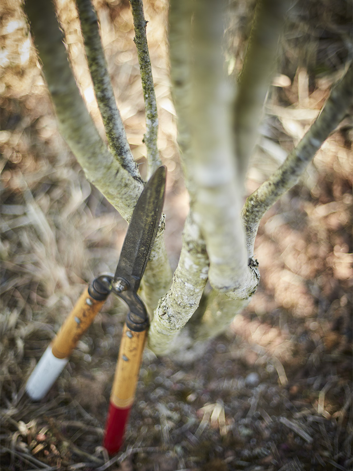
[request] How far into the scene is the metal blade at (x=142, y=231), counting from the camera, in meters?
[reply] 0.405 m
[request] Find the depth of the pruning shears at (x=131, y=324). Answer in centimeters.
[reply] 46.1 cm
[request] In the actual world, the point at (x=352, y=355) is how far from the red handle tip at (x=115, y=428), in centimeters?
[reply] 51.9 cm
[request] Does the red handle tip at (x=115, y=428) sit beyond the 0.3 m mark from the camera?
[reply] Yep
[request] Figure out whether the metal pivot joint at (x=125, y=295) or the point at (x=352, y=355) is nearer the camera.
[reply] The metal pivot joint at (x=125, y=295)
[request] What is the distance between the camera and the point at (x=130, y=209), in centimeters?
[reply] 40.9 cm
